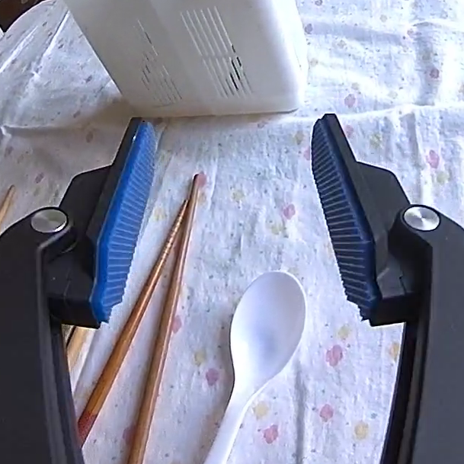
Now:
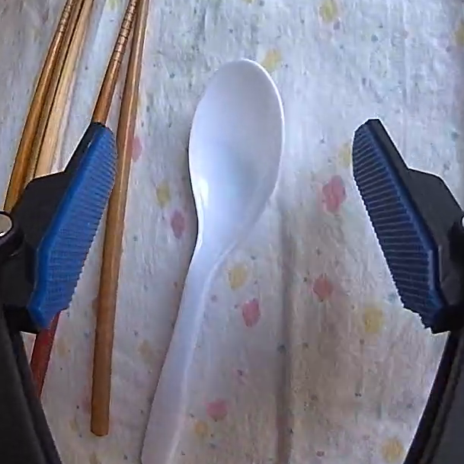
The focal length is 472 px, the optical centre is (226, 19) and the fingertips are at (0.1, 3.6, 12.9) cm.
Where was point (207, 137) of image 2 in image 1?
[245, 316]
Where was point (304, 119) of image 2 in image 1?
[314, 311]
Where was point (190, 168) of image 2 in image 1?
[230, 337]
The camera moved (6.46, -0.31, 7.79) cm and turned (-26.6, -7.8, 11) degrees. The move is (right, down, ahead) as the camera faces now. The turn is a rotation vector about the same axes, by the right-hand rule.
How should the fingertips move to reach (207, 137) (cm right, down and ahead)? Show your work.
Match in image 1: (245, 316)
Lens distortion: too large to triangulate
Depth ≈ 16.2 cm
Right of the camera ≈ -0.7 cm
Down from the camera ≈ 4.2 cm
Offset = (right, down, depth) - fingertips = (-0.7, 4.2, 16.2) - (0.1, 3.6, 12.9) = (-0.8, 0.6, 3.3) cm
Between the fingers? no
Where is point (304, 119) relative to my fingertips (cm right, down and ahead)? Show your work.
Match in image 1: (314, 311)
Lens distortion: too large to triangulate
Depth ≈ 15.1 cm
Right of the camera = (x - centre x) · depth / focal length = (304 - 226) · 15.1 / 472 = 2.5 cm
Down from the camera = (y - centre y) · depth / focal length = (119 - 19) · 15.1 / 472 = 3.2 cm
Offset = (right, down, depth) - fingertips = (2.5, 3.2, 15.1) - (0.1, 3.6, 12.9) = (2.4, -0.4, 2.2) cm
Between the fingers? no
